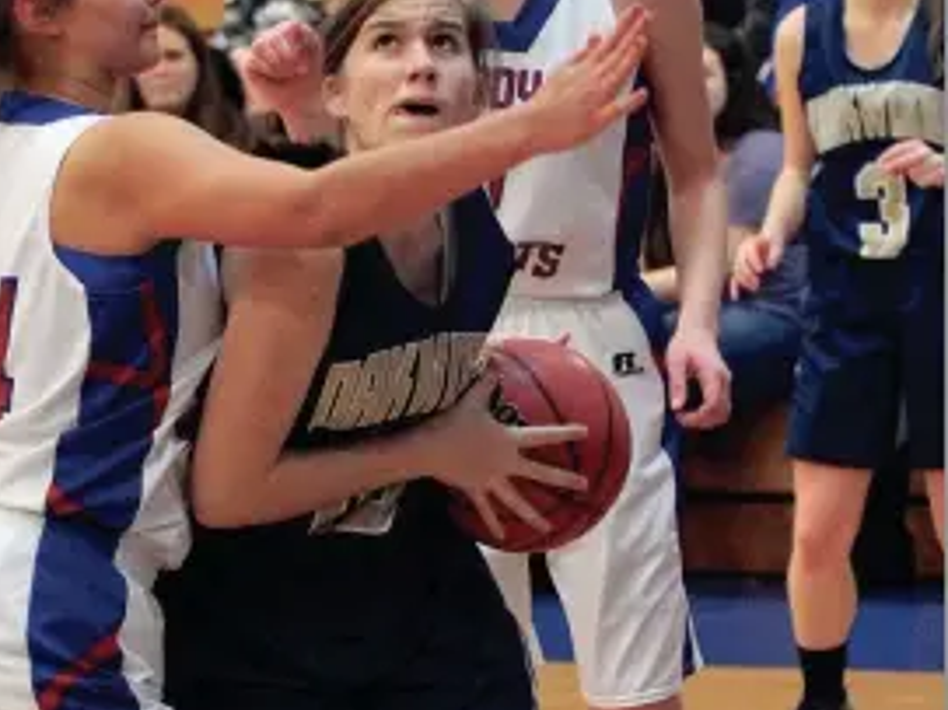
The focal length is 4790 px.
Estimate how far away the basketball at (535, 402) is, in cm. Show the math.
Edges: (539, 339), (539, 553)
Actual size ≈ 23.0 cm
Apparent size = 553 − 339 = 214 px
Distance = focal length × actual size ÷ apparent size = 4790 × 23.0 ÷ 214 = 514.8 cm
